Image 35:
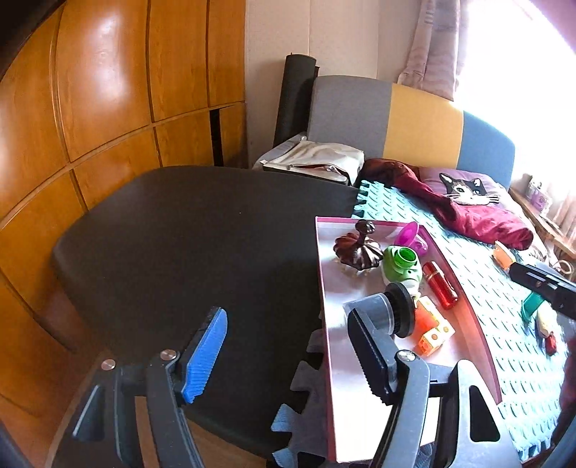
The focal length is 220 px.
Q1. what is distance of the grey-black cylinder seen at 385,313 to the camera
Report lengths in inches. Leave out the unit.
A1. 7.0

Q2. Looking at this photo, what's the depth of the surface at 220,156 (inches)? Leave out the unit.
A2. 44.4

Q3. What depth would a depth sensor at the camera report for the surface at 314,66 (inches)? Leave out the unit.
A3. 34.3

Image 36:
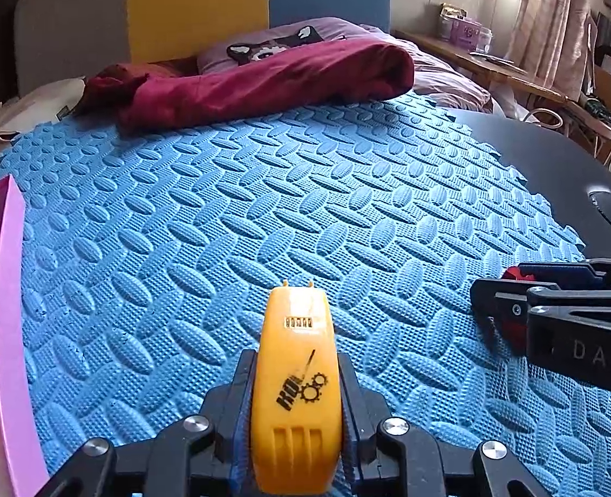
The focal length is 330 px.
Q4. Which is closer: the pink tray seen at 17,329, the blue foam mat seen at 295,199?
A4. pink tray

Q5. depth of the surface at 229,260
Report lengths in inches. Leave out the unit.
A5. 6.5

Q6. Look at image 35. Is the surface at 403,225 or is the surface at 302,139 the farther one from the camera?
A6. surface at 302,139

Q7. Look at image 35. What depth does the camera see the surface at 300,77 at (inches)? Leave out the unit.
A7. 34.9

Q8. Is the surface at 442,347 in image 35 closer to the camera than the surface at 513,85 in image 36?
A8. Yes.

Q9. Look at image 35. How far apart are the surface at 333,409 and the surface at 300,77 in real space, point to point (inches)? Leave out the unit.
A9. 49.9

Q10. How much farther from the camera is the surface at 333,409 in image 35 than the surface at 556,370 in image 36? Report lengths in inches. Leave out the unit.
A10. 2.2

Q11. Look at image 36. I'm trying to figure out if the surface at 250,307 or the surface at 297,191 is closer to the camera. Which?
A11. surface at 250,307

